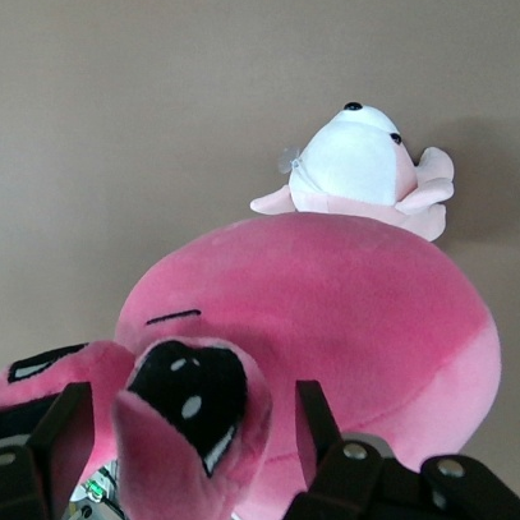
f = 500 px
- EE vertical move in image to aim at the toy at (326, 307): Up
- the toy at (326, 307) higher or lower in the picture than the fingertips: Higher
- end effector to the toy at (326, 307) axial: 2.1 centimetres
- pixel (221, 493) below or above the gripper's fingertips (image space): Below
